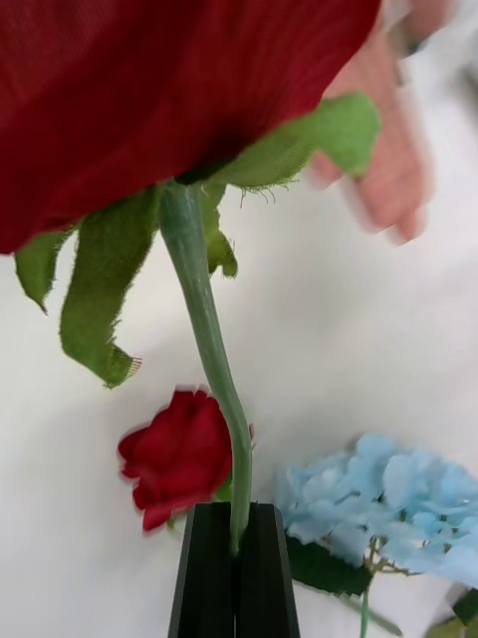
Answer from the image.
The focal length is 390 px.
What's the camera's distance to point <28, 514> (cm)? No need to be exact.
25 cm.
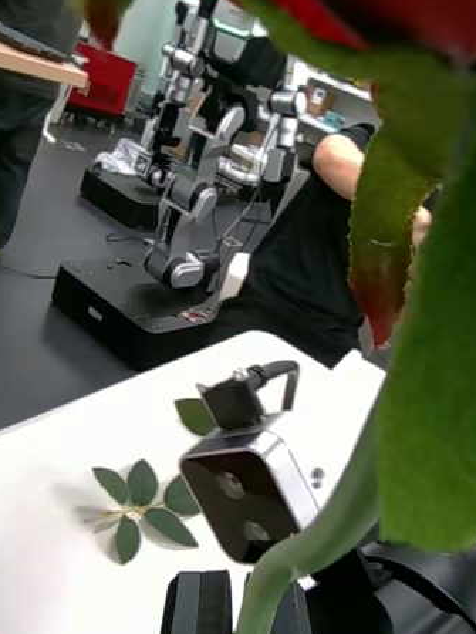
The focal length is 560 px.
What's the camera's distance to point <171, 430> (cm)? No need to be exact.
68 cm.
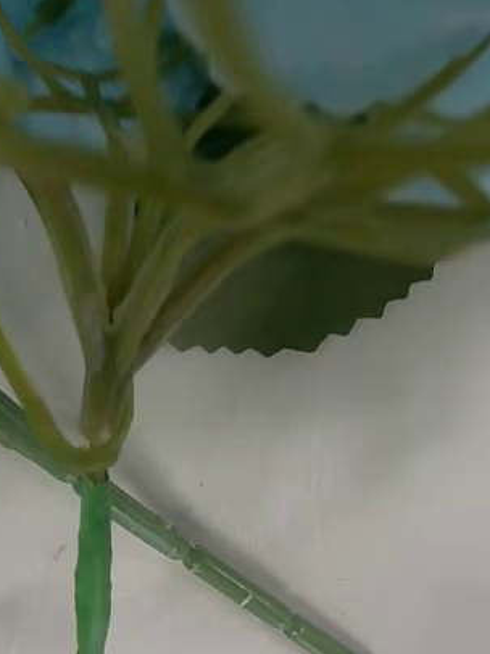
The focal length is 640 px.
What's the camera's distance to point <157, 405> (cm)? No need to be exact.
13 cm.
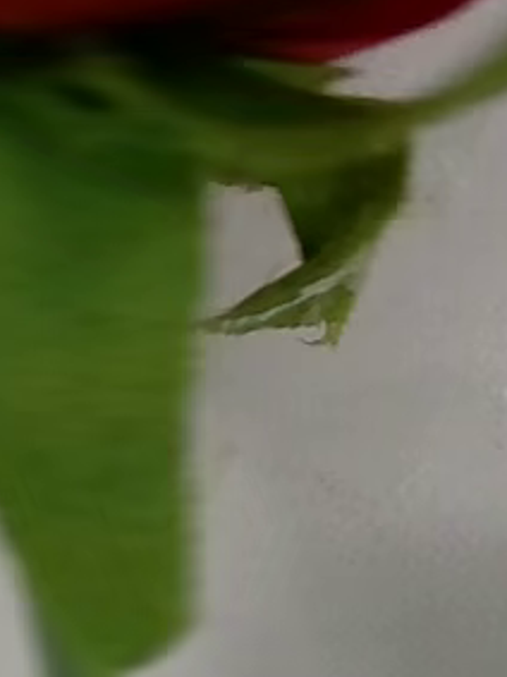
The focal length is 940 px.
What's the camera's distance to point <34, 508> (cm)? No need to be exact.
8 cm.
